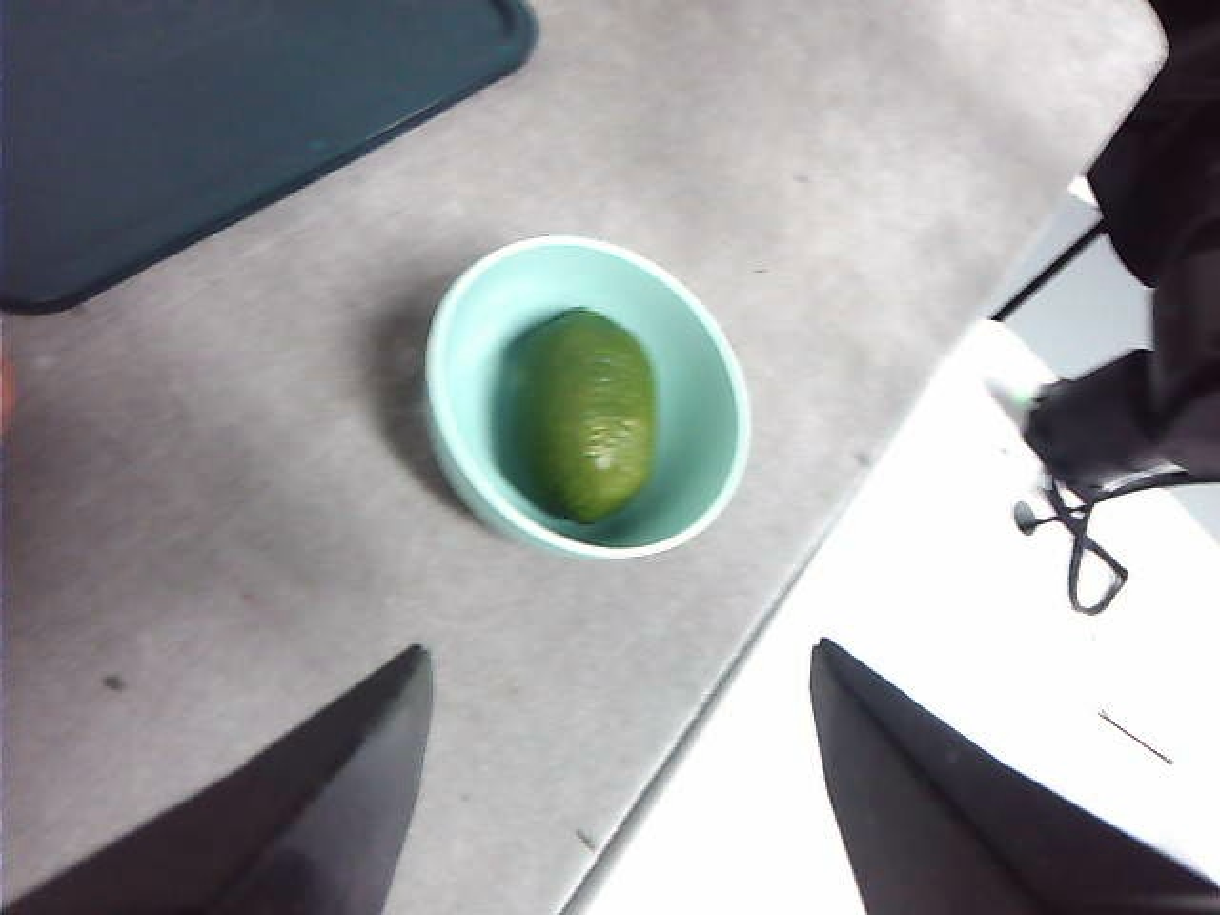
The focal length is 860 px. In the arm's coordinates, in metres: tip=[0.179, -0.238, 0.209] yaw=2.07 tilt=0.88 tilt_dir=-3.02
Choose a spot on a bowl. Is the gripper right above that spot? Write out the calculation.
Bowl: at (471, 336)
Where the gripper would land: (390, 786)
Offset right in the picture ≈ 0.009 m
Offset up in the picture ≈ 0.161 m
Picture right, in the arm's axes = (cos(yaw), sin(yaw)) = (cos(2.07), sin(2.07)) = (-0.479, 0.878)
Picture up, in the arm's axes = (-sin(yaw), cos(yaw)) = (-0.878, -0.479)
Move = offset right × picture right + offset up × picture up = 0.009 × (-0.479, 0.878) + 0.161 × (-0.878, -0.479) = (-0.146, -0.069) m
New position = tip + move = (0.179, -0.238) + (-0.146, -0.069) = (0.033, -0.307) m
Distance to move = √((-0.146)² + (-0.069)²) = 0.161 m
Lined up (within 0.02 m)? 0.161 ≥ 0.02, so no
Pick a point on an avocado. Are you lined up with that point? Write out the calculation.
Avocado: at (586, 412)
Where the gripper would land: (390, 786)
Offset right in the picture ≈ 0.047 m
Offset up in the picture ≈ 0.122 m
Picture right, in the arm's axes = (cos(yaw), sin(yaw)) = (cos(2.07), sin(2.07)) = (-0.479, 0.878)
Picture up, in the arm's axes = (-sin(yaw), cos(yaw)) = (-0.878, -0.479)
Move = offset right × picture right + offset up × picture up = 0.047 × (-0.479, 0.878) + 0.122 × (-0.878, -0.479) = (-0.130, -0.017) m
New position = tip + move = (0.179, -0.238) + (-0.130, -0.017) = (0.049, -0.255) m
Distance to move = √((-0.130)² + (-0.017)²) = 0.131 m
Lined up (within 0.02 m)? 0.131 ≥ 0.02, so no
